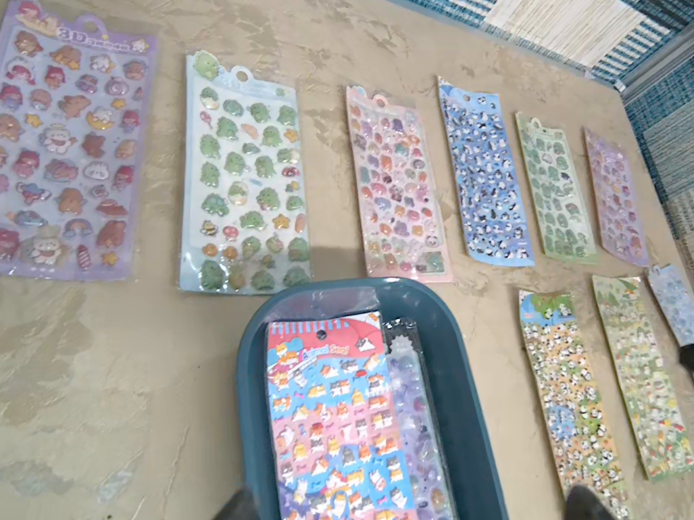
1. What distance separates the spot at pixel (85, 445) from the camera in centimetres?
around 28.5 centimetres
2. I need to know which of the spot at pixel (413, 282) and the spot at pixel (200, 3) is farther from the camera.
the spot at pixel (200, 3)
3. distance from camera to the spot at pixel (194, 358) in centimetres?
around 32.2 centimetres
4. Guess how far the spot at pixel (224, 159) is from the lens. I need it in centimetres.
around 38.3 centimetres
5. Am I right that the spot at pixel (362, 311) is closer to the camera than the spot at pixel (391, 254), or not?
yes
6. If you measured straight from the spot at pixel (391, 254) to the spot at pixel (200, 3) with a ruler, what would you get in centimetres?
around 27.3 centimetres
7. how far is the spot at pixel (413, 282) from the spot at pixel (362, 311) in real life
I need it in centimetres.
around 4.5 centimetres
